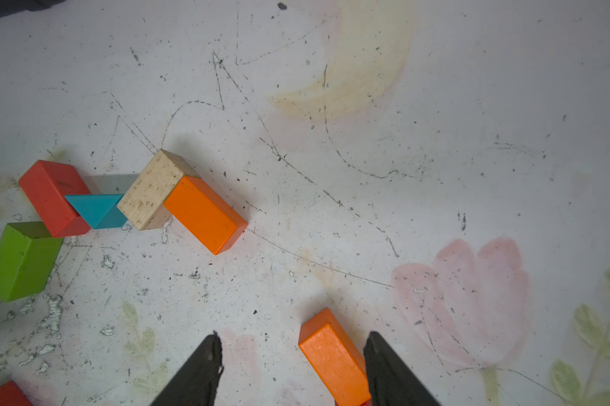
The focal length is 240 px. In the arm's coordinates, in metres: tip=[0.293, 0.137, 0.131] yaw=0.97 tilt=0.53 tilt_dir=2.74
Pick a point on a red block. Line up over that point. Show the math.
Red block: at (50, 181)
Going straight down, the gripper lands at: (306, 280)
Gap right in the picture ≈ -0.220 m
Gap up in the picture ≈ 0.078 m
Picture right, in the arm's axes = (cos(yaw), sin(yaw)) = (cos(0.97), sin(0.97)) = (0.565, 0.825)
Picture up, in the arm's axes = (-sin(yaw), cos(yaw)) = (-0.825, 0.565)
Move = gap right * picture right + gap up * picture up = -0.220 * (0.565, 0.825) + 0.078 * (-0.825, 0.565) = (-0.189, -0.137) m
Goal = tip + move = (0.293, 0.137) + (-0.189, -0.137) = (0.104, 0.000) m
Distance to move = sqrt((-0.189)^2 + (-0.137)^2) = 0.233 m
Lined up already (within 0.02 m)? 0.233 >= 0.02, so no
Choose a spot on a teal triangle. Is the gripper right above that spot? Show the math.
Teal triangle: at (95, 206)
Going straight down, the gripper lands at: (306, 280)
Gap right in the picture ≈ -0.176 m
Gap up in the picture ≈ 0.057 m
Picture right, in the arm's axes = (cos(yaw), sin(yaw)) = (cos(0.97), sin(0.97)) = (0.565, 0.825)
Picture up, in the arm's axes = (-sin(yaw), cos(yaw)) = (-0.825, 0.565)
Move = gap right * picture right + gap up * picture up = -0.176 * (0.565, 0.825) + 0.057 * (-0.825, 0.565) = (-0.146, -0.113) m
Goal = tip + move = (0.293, 0.137) + (-0.146, -0.113) = (0.147, 0.024) m
Distance to move = sqrt((-0.146)^2 + (-0.113)^2) = 0.185 m
Lined up (within 0.02 m)? 0.185 >= 0.02, so no
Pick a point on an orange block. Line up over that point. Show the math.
Orange block: at (193, 203)
Going straight down, the gripper lands at: (306, 280)
Gap right in the picture ≈ -0.089 m
Gap up in the picture ≈ 0.060 m
Picture right, in the arm's axes = (cos(yaw), sin(yaw)) = (cos(0.97), sin(0.97)) = (0.565, 0.825)
Picture up, in the arm's axes = (-sin(yaw), cos(yaw)) = (-0.825, 0.565)
Move = gap right * picture right + gap up * picture up = -0.089 * (0.565, 0.825) + 0.060 * (-0.825, 0.565) = (-0.100, -0.040) m
Goal = tip + move = (0.293, 0.137) + (-0.100, -0.040) = (0.193, 0.097) m
Distance to move = sqrt((-0.100)^2 + (-0.040)^2) = 0.108 m
Lined up already (within 0.02 m)? 0.108 >= 0.02, so no
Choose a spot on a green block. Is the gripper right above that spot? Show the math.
Green block: at (28, 248)
Going straight down, the gripper lands at: (306, 280)
Gap right in the picture ≈ -0.244 m
Gap up in the picture ≈ 0.023 m
Picture right, in the arm's axes = (cos(yaw), sin(yaw)) = (cos(0.97), sin(0.97)) = (0.565, 0.825)
Picture up, in the arm's axes = (-sin(yaw), cos(yaw)) = (-0.825, 0.565)
Move = gap right * picture right + gap up * picture up = -0.244 * (0.565, 0.825) + 0.023 * (-0.825, 0.565) = (-0.157, -0.188) m
Goal = tip + move = (0.293, 0.137) + (-0.157, -0.188) = (0.136, -0.051) m
Distance to move = sqrt((-0.157)^2 + (-0.188)^2) = 0.245 m
Lined up (within 0.02 m)? 0.245 >= 0.02, so no
